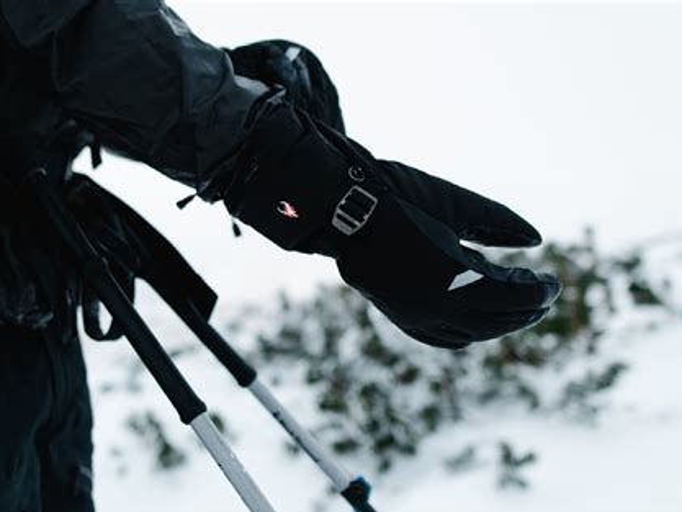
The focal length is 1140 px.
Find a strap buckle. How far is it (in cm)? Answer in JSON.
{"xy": [354, 210], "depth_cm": 93.2}
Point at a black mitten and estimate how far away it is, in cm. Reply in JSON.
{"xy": [390, 231], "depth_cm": 93.8}
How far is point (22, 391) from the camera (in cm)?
103.5
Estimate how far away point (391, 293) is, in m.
0.95
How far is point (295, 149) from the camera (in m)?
0.93
